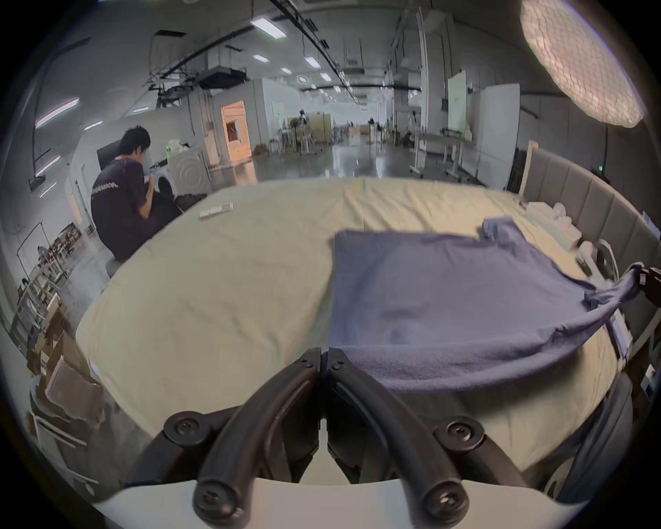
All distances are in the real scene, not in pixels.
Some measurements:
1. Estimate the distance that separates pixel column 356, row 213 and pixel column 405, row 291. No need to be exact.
334 millimetres
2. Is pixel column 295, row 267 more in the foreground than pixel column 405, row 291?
no
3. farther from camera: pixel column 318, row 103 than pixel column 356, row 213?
yes
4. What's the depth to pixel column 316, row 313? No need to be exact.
309 millimetres
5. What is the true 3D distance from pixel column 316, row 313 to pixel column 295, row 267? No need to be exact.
133 millimetres
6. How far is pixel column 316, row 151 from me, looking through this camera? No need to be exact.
5259 millimetres
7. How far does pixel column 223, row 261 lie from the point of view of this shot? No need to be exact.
440 millimetres
